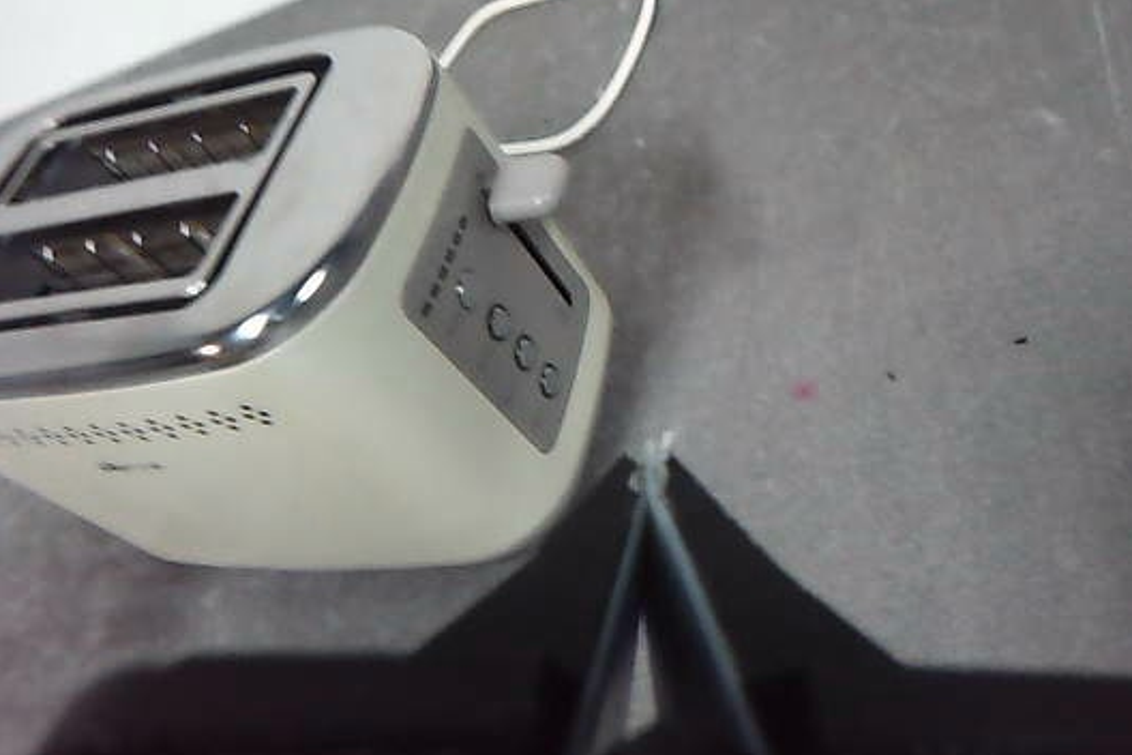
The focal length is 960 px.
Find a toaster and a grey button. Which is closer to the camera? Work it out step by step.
Toaster: at (264, 342), depth ~ 28.5 cm
Grey button: at (526, 352), depth ~ 36.9 cm
Comparison: 28.5 < 36.9
Closer to the camera: toaster
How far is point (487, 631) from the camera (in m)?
0.08
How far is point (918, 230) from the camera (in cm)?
43.7
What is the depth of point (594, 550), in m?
0.10
